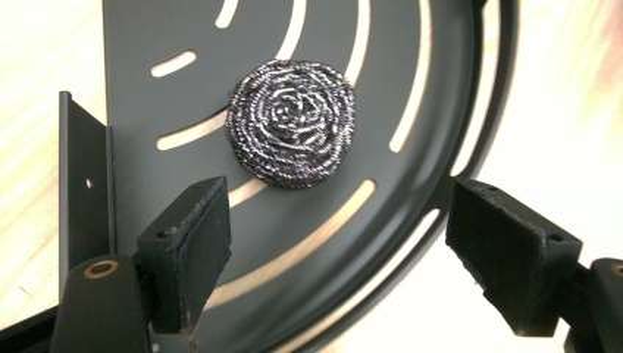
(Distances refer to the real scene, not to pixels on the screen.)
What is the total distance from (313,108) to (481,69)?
0.414ft

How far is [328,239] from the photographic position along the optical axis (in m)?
0.16

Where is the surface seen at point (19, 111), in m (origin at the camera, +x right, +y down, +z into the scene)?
(-0.146, -0.033, 0.158)

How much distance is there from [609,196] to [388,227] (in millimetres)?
144

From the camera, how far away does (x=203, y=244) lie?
0.08 m

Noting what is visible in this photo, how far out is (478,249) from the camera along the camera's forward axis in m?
0.09

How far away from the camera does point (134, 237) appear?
0.496 ft

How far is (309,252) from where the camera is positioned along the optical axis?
6.32 inches

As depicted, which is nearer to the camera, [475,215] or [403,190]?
[475,215]

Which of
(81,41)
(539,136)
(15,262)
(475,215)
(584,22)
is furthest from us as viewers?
(584,22)

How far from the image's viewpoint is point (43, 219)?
149 millimetres

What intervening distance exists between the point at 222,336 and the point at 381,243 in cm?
8.9

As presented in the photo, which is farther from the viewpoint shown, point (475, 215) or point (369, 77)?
point (369, 77)

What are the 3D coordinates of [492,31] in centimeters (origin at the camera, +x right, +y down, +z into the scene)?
(11.9, -9.5, 20.8)

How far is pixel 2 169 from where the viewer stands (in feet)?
0.50

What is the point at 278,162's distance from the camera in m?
0.13

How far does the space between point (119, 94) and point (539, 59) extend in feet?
0.84
